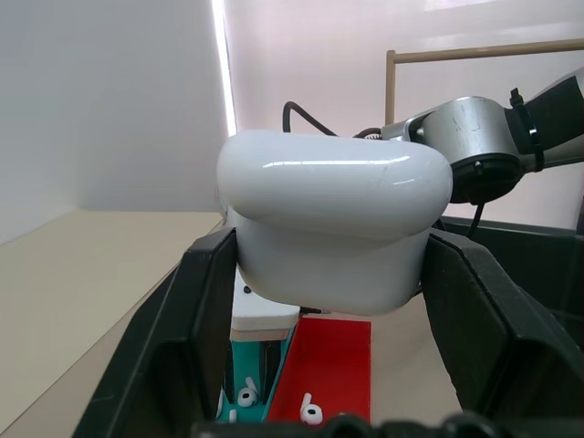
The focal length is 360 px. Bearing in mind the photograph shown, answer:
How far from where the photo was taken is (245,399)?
29.1 centimetres

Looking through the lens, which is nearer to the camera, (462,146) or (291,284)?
(291,284)

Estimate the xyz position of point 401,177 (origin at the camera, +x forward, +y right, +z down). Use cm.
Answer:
(7.6, 2.3, -0.9)

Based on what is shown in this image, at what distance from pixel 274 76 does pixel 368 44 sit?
23.5cm

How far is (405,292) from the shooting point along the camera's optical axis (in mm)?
94

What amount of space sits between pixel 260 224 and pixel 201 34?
2.985ft

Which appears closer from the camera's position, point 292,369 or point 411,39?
point 292,369

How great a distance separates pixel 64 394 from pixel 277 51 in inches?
31.90

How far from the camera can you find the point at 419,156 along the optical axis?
0.079 m

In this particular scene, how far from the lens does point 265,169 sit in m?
0.081

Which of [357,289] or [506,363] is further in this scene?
[357,289]

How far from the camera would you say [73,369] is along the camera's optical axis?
35.3 cm

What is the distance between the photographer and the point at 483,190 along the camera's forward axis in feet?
0.862

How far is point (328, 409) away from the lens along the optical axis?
0.285 meters

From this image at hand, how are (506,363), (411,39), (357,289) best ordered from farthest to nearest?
(411,39), (357,289), (506,363)

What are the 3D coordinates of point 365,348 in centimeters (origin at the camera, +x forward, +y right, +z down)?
(34.0, 7.0, 12.2)

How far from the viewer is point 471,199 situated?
27.2cm

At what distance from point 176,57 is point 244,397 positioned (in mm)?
838

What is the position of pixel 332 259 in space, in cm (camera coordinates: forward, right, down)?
(9.3, 1.1, 1.0)

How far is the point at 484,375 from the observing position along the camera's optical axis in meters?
0.065

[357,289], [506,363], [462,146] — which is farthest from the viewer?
[462,146]

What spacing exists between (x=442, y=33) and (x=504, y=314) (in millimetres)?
886
